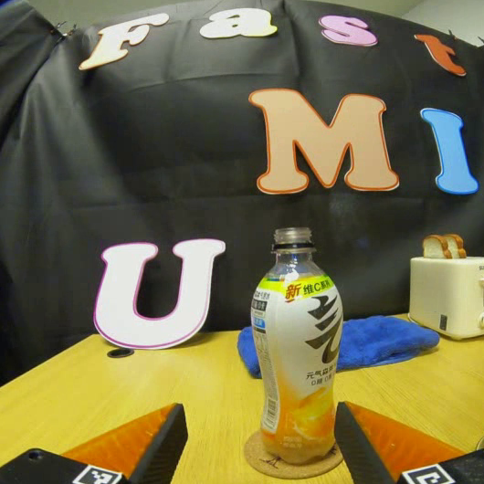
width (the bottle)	0.05 m.
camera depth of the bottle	0.16 m.
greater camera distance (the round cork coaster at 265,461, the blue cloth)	The blue cloth.
